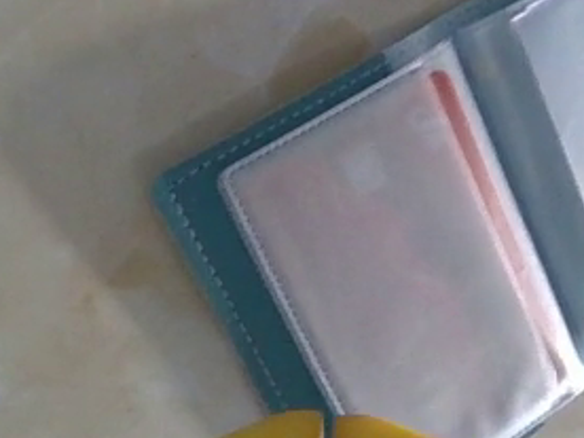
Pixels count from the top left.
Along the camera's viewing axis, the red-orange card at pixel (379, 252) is 19 cm out.
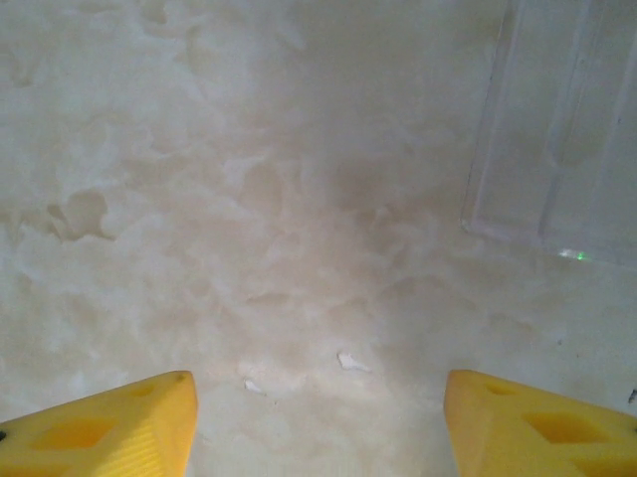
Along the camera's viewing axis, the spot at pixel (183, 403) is 9 cm out.
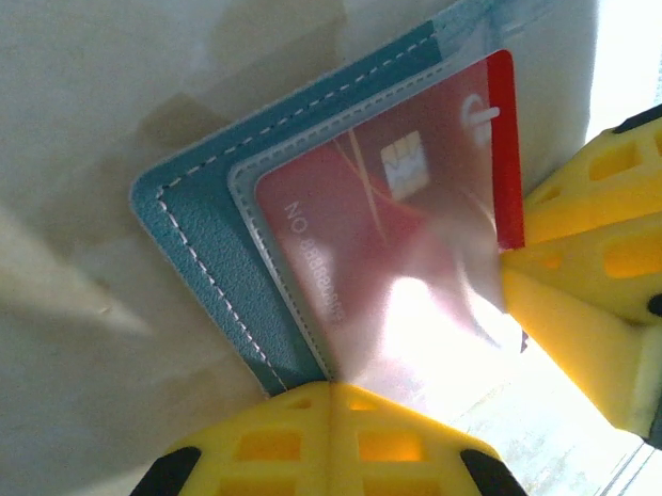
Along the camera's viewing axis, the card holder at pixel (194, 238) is 7 cm out.
